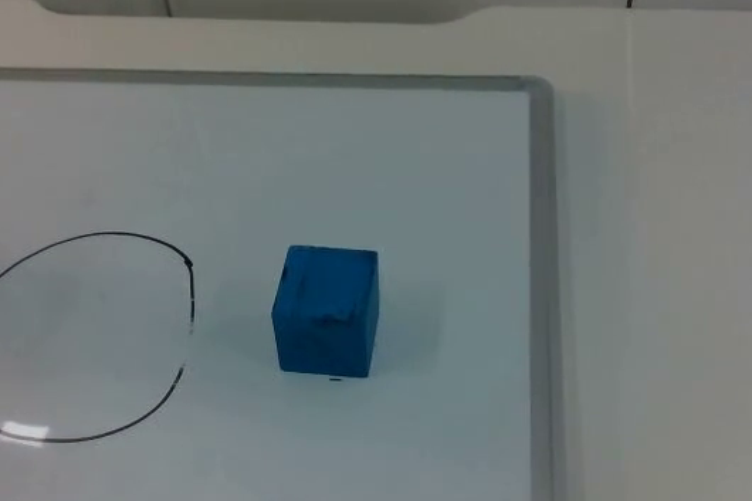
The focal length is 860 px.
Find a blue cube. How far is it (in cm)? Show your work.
Position in the image: (325, 315)
Edges: (320, 373), (330, 248)
Span in the image = sqrt((330 - 320)^2 + (373 - 248)^2) = 125 px
Physical span ≈ 6.6 cm
Distance from the camera = focal length * physical span / span in the image = 860 * 6.6 / 125 = 45.4 cm
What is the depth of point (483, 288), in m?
0.499
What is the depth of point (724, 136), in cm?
57.8
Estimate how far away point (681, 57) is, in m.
0.638
